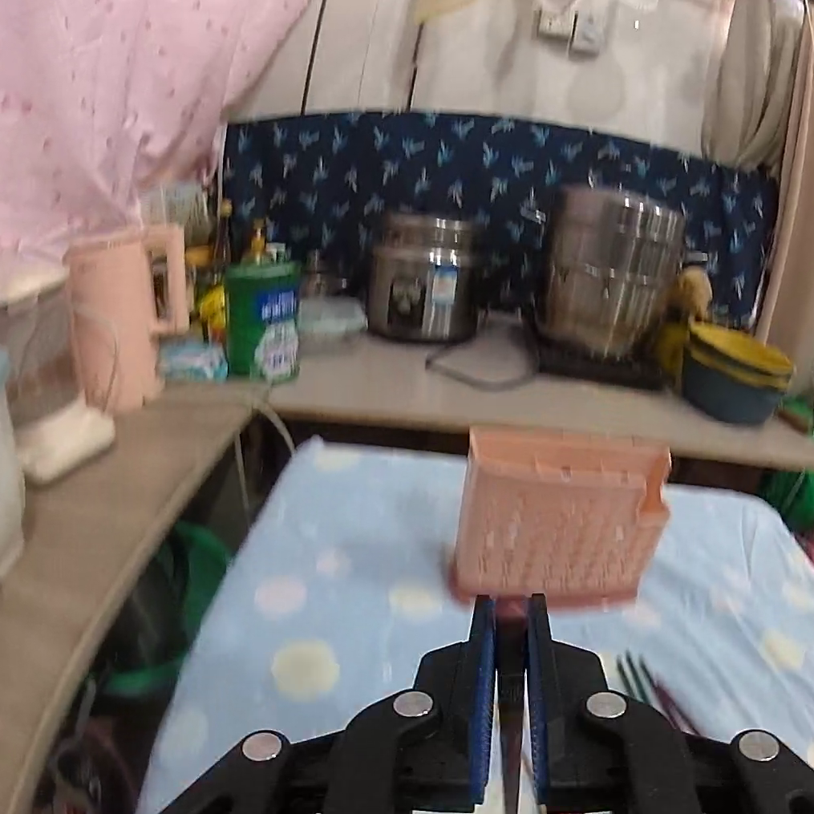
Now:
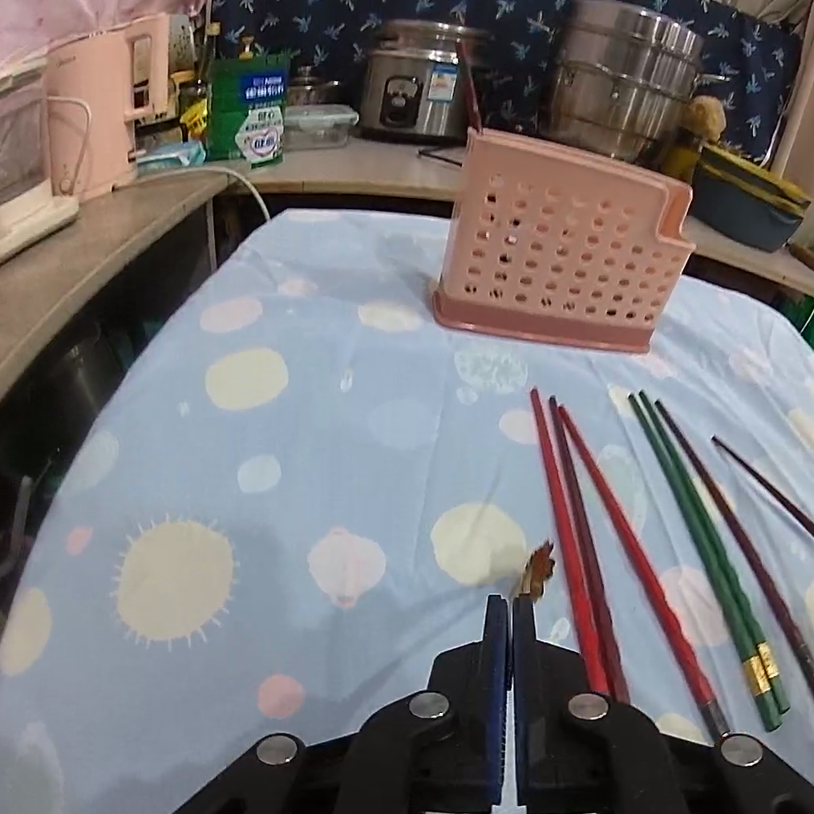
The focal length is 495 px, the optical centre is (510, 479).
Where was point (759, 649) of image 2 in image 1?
out of view
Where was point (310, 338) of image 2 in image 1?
[352, 627]
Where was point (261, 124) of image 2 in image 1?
[278, 342]
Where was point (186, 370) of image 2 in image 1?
[251, 654]
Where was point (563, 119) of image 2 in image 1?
[558, 315]
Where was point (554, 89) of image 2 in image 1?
[548, 284]
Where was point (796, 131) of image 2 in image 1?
[779, 281]
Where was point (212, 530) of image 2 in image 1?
hidden
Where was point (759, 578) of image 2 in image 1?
hidden
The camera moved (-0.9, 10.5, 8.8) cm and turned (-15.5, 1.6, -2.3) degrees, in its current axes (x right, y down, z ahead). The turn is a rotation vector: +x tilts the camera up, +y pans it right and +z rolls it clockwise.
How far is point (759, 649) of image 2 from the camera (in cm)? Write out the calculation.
In image 1: out of view, so can't triangulate
Estimated depth ≈ 21.9 cm
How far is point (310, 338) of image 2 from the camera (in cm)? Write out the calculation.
In image 1: (352, 627)
Lens distortion: too large to triangulate
Estimated depth ≈ 30.4 cm
